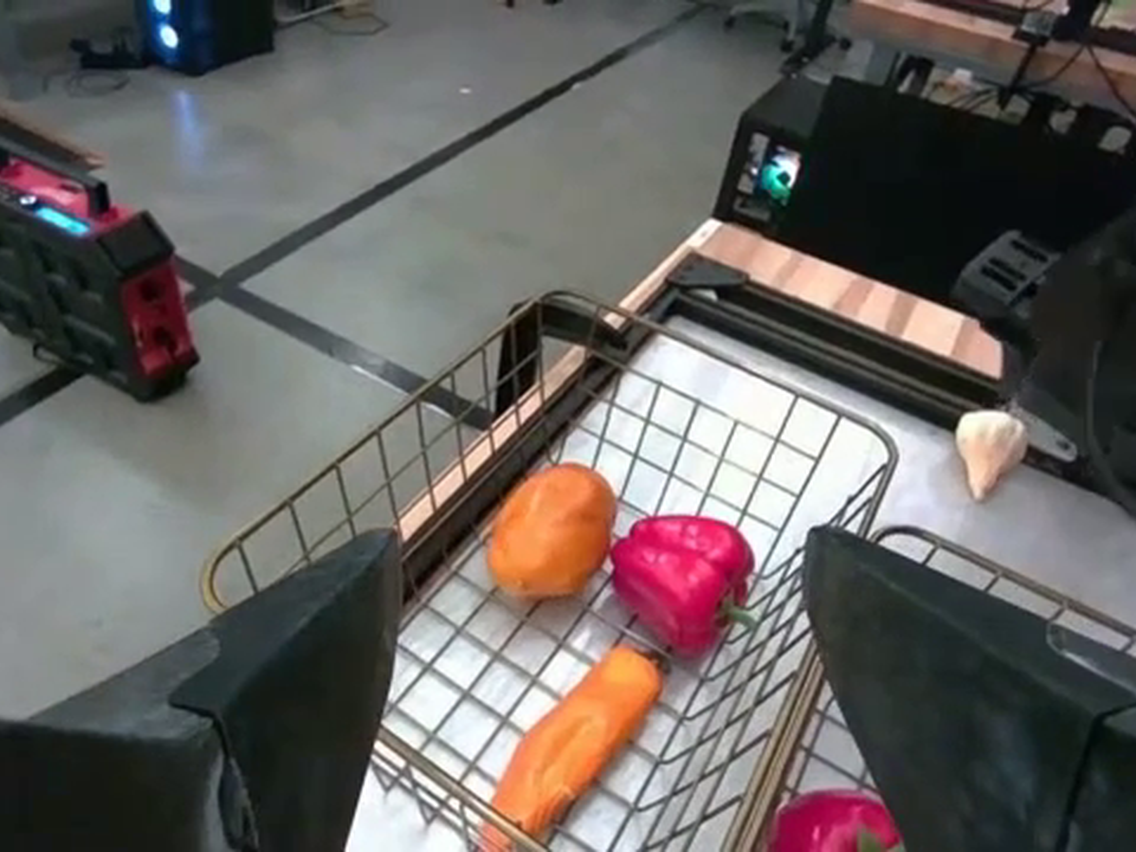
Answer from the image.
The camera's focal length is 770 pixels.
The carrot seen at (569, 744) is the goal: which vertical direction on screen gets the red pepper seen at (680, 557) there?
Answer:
down
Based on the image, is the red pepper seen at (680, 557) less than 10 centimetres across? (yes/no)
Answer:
yes
